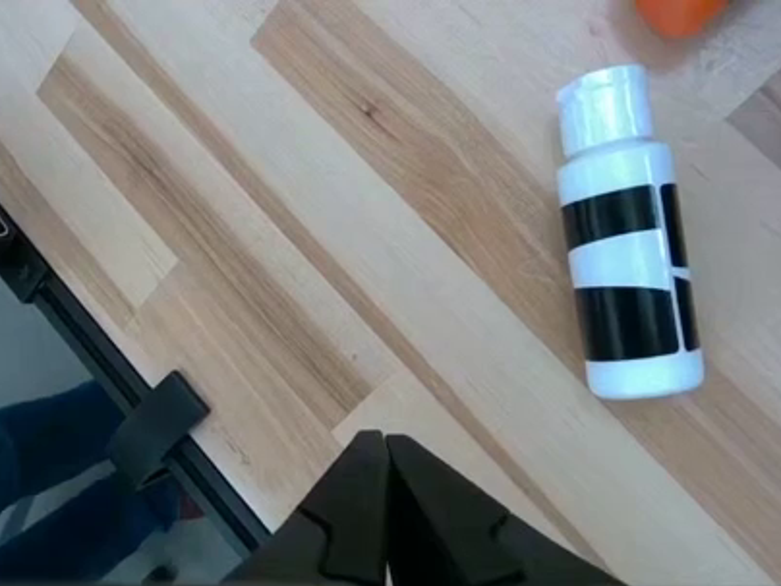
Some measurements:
est. length of the white bottle at (629, 231) (centimetres) = 10
viewer distance to the white bottle at (629, 231) (centimetres) = 18
